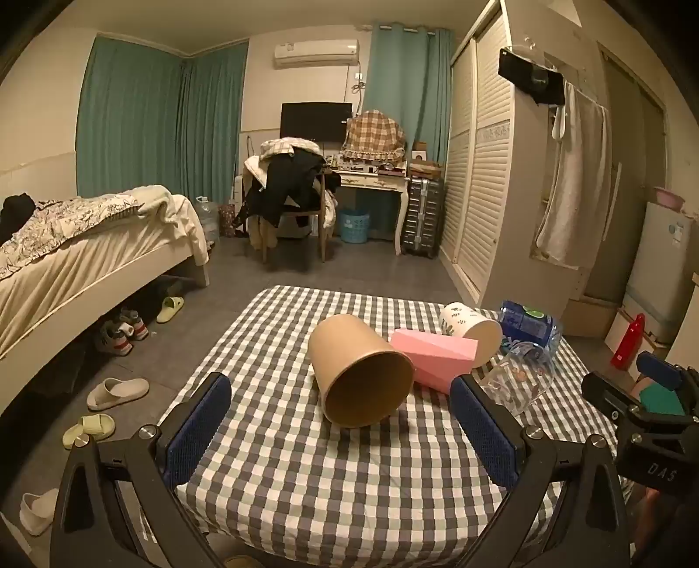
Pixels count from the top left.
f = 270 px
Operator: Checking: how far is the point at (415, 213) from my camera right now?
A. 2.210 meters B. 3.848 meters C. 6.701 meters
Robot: A. 2.210 meters
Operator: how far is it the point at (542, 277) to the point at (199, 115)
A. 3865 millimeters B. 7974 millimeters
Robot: A. 3865 millimeters
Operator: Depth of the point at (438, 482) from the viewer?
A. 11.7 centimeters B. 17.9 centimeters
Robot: B. 17.9 centimeters
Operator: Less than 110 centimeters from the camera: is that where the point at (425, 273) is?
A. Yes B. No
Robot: B. No
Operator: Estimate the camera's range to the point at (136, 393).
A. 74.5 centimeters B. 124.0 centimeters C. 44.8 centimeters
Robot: A. 74.5 centimeters
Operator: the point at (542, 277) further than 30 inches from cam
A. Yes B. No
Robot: A. Yes
